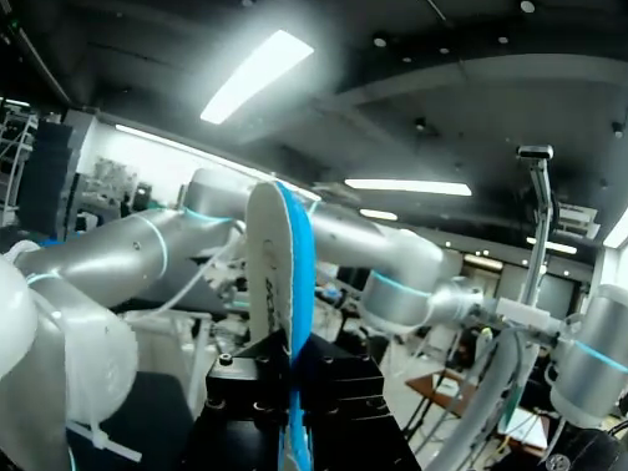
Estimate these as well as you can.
Pick the nearer of pixel (x=399, y=261) and pixel (x=114, y=148). Answer in a sentence.
Between pixel (x=399, y=261) and pixel (x=114, y=148), the lens is nearest to pixel (x=399, y=261).
Report the depth value at pixel (x=416, y=80). Answer in a sentence.
The camera is separated from pixel (x=416, y=80) by 1.83 m.
What distance separates pixel (x=300, y=123) from pixel (x=416, y=80)? Answer in a sentence.
A string stretched from pixel (x=300, y=123) to pixel (x=416, y=80) would measure 2.16 m.
Next, the distance between pixel (x=229, y=344) and pixel (x=114, y=148). Answer in a sentence.
distance from pixel (x=229, y=344) to pixel (x=114, y=148) is roughly 4.18 m
